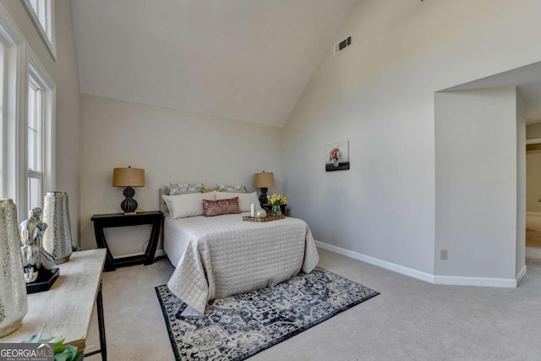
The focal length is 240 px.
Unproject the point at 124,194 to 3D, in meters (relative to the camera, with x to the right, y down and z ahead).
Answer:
(-2.11, 0.20, 3.45)

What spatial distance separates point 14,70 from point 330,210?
3.79 m

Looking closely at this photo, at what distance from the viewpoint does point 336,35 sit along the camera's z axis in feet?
12.7

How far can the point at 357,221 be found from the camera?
3547mm

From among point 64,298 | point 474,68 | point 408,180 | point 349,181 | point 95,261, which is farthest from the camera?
point 349,181

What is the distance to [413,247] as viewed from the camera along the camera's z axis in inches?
114

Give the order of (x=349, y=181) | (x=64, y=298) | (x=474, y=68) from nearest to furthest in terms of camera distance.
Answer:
(x=64, y=298) → (x=474, y=68) → (x=349, y=181)

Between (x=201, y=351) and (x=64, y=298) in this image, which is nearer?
(x=64, y=298)

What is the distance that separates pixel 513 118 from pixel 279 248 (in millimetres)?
2849

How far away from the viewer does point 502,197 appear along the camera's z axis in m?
2.59

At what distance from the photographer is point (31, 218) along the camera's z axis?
1.10m

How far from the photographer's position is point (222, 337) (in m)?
1.79

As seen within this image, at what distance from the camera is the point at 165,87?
3.64 meters

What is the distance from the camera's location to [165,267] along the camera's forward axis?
329 centimetres

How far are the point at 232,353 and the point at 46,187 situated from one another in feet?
6.66

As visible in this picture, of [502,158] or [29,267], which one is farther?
[502,158]

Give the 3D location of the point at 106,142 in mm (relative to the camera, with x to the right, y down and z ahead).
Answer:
(-2369, -551, 3445)

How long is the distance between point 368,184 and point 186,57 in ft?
10.4

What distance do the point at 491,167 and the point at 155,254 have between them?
446 cm

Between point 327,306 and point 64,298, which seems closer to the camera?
point 64,298

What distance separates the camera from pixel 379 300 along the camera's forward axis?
7.59 feet

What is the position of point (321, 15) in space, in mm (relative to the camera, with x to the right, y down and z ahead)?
(768, -2476, 3572)

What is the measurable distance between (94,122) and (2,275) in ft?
11.0
